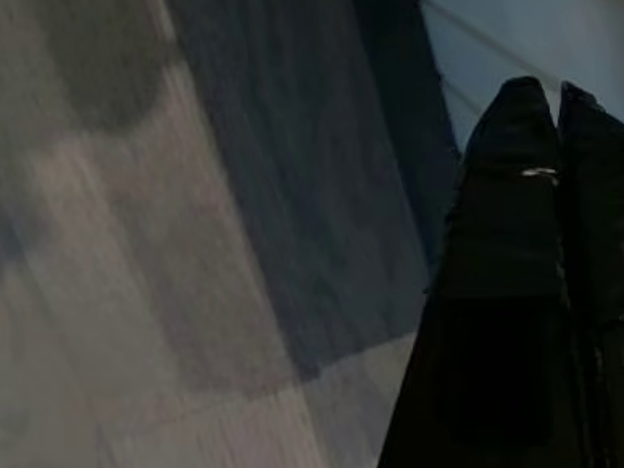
The depth of point <91, 97> is 51.0 cm.
The Euclidean distance from point <62, 210> to point <116, 405> measures 11.2 cm.
Point <139, 107> appears at a camera distance of 51.5 cm.
From the lens, point <62, 210> is about 52.9 cm away.
